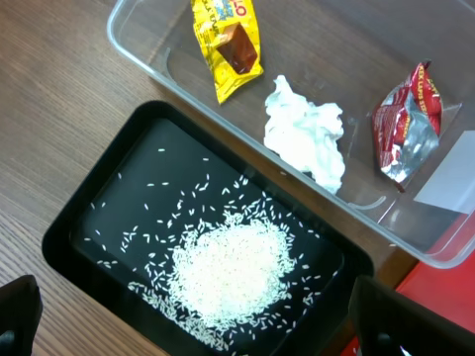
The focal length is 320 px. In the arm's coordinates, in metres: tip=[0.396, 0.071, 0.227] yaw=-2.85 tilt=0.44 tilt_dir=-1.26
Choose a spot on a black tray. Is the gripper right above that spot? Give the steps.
Black tray: pixel (104, 211)
Going straight down, the gripper lands at: (199, 207)
Offset right in the image ≈ -0.099 m
Offset up in the image ≈ -0.005 m
Image right, in the arm's axes = (cos(yaw), sin(yaw)) = (cos(-2.85), sin(-2.85)) = (-0.958, -0.287)
Image up, in the arm's axes = (-sin(yaw), cos(yaw)) = (0.287, -0.958)
Move = offset right × image right + offset up × image up = -0.099 × (-0.958, -0.287) + (-0.005) × (0.287, -0.958) = (0.093, 0.033) m
Target = tip + move = (0.396, 0.071) + (0.093, 0.033) = (0.489, 0.104) m
Length of the move = √(0.093² + 0.033²) = 0.099 m
Lined up (within 0.02 m)? 0.099 ≥ 0.02, so no
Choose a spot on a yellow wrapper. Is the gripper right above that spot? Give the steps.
Yellow wrapper: pixel (219, 14)
Going straight down, the gripper lands at: (199, 207)
Offset right in the image ≈ 0.015 m
Offset up in the image ≈ 0.171 m
Image right, in the arm's axes = (cos(yaw), sin(yaw)) = (cos(-2.85), sin(-2.85)) = (-0.958, -0.287)
Image up, in the arm's axes = (-sin(yaw), cos(yaw)) = (0.287, -0.958)
Move = offset right × image right + offset up × image up = 0.015 × (-0.958, -0.287) + 0.171 × (0.287, -0.958) = (0.035, -0.168) m
Target = tip + move = (0.396, 0.071) + (0.035, -0.168) = (0.431, -0.097) m
Length of the move = √(0.035² + (-0.168)²) = 0.172 m
Lined up (within 0.02 m)? 0.172 ≥ 0.02, so no
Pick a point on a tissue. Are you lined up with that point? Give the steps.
Tissue: pixel (304, 125)
Going straight down, the gripper lands at: (199, 207)
Offset right in the image ≈ 0.096 m
Offset up in the image ≈ 0.081 m
Image right, in the arm's axes = (cos(yaw), sin(yaw)) = (cos(-2.85), sin(-2.85)) = (-0.958, -0.287)
Image up, in the arm's axes = (-sin(yaw), cos(yaw)) = (0.287, -0.958)
Move = offset right × image right + offset up × image up = 0.096 × (-0.958, -0.287) + 0.081 × (0.287, -0.958) = (-0.069, -0.105) m
Target = tip + move = (0.396, 0.071) + (-0.069, -0.105) = (0.327, -0.034) m
Length of the move = √((-0.069)² + (-0.105)²) = 0.126 m
Lined up (within 0.02 m)? 0.126 ≥ 0.02, so no
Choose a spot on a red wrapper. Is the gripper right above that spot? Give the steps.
Red wrapper: pixel (408, 114)
Going straight down, the gripper lands at: (199, 207)
Offset right in the image ≈ 0.181 m
Offset up in the image ≈ 0.090 m
Image right, in the arm's axes = (cos(yaw), sin(yaw)) = (cos(-2.85), sin(-2.85)) = (-0.958, -0.287)
Image up, in the arm's axes = (-sin(yaw), cos(yaw)) = (0.287, -0.958)
Move = offset right × image right + offset up × image up = 0.181 × (-0.958, -0.287) + 0.090 × (0.287, -0.958) = (-0.148, -0.138) m
Target = tip + move = (0.396, 0.071) + (-0.148, -0.138) = (0.248, -0.067) m
Length of the move = √((-0.148)² + (-0.138)²) = 0.202 m
Lined up (within 0.02 m)? 0.202 ≥ 0.02, so no
